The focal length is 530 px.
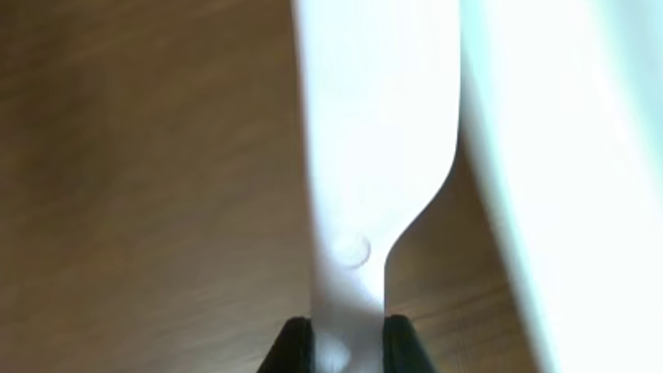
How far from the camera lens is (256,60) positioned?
20.5 centimetres

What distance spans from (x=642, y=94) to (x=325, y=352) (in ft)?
0.533

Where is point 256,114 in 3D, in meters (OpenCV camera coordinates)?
(-0.030, -0.029, 0.212)

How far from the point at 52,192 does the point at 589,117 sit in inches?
8.84

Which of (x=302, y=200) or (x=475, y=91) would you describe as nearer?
(x=475, y=91)

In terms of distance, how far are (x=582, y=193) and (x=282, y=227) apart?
0.123 meters

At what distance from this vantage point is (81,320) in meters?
0.251

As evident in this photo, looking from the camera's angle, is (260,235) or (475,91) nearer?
(475,91)

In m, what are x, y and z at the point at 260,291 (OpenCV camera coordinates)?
(-0.031, 0.046, 0.236)

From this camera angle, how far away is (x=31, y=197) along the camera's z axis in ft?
0.769

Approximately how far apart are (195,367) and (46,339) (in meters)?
0.072

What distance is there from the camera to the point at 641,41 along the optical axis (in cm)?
18.6

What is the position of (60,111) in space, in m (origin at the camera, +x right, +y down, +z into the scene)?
(-0.112, -0.031, 0.220)

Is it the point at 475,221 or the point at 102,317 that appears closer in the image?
the point at 475,221

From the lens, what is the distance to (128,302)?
24.5 cm

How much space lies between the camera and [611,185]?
0.204 m

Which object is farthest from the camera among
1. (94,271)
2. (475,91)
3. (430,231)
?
(94,271)

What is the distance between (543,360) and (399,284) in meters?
0.073

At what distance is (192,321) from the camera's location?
0.802 feet

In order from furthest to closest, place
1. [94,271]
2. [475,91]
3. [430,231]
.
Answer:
[94,271] → [430,231] → [475,91]

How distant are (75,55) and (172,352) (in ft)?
0.452

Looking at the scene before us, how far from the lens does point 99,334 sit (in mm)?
252

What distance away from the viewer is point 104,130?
22.1cm
